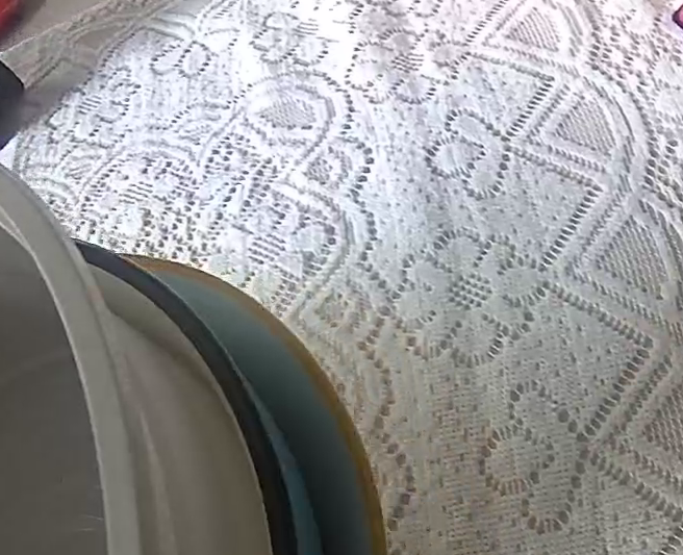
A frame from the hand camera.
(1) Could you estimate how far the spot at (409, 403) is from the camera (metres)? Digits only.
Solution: 0.291
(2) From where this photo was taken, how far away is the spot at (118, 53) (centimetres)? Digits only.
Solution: 48.5
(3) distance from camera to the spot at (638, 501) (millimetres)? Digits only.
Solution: 245
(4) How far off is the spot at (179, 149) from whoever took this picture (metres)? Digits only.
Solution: 0.412
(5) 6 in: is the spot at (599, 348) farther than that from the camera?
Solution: yes
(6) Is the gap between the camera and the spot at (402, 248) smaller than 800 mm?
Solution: yes
